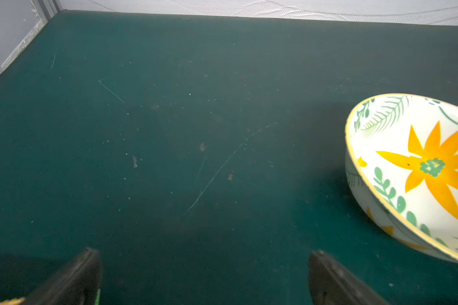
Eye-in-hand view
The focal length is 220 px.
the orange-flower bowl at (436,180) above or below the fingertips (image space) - Above
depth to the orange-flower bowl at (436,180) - 173 millimeters
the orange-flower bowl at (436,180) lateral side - Right
